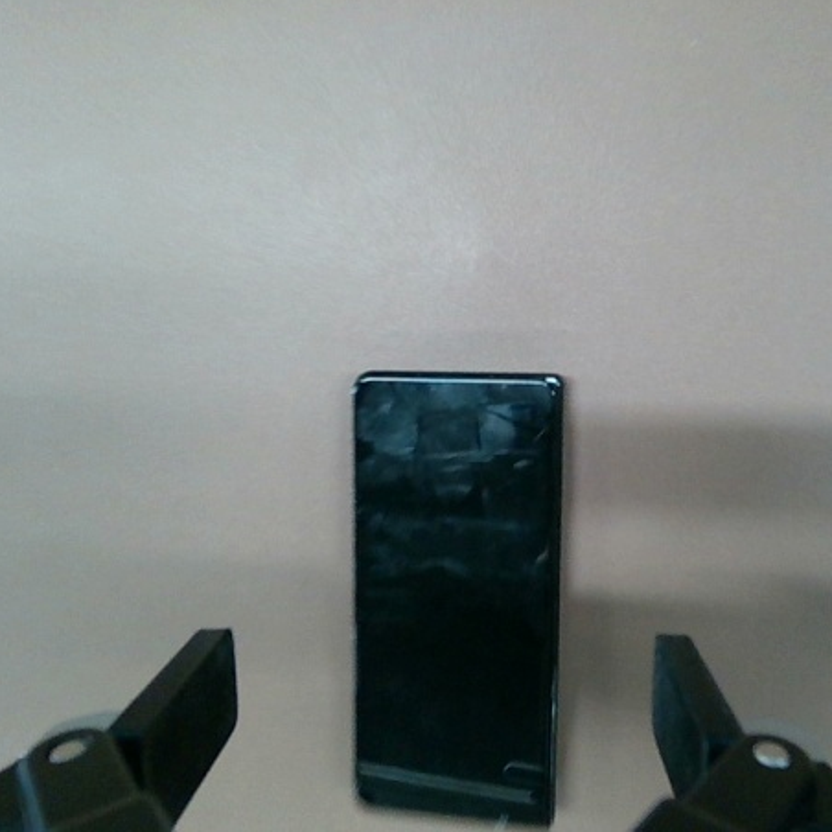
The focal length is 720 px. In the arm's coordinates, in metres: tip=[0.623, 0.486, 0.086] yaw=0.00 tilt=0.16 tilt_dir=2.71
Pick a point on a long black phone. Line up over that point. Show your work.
Long black phone: pixel (457, 584)
Spot straight below the gripper: (496, 559)
Gap right in the picture ≈ -0.014 m
Gap up in the picture ≈ -0.009 m
Picture right, in the arm's axes = (cos(yaw), sin(yaw)) = (cos(0.00), sin(0.00)) = (1.000, 0.000)
Picture up, in the arm's axes = (-sin(yaw), cos(yaw)) = (0.000, 1.000)
Move = gap right × picture right + gap up × picture up = -0.014 × (1.000, 0.000) + (-0.009) × (0.000, 1.000) = (-0.014, -0.009) m
Goal = tip + move = (0.623, 0.486) + (-0.014, -0.009) = (0.609, 0.477) m
Distance to move = √((-0.014)² + (-0.009)²) = 0.017 m
Lined up to begin with (within 0.02 m)? 0.017 < 0.02, so yes
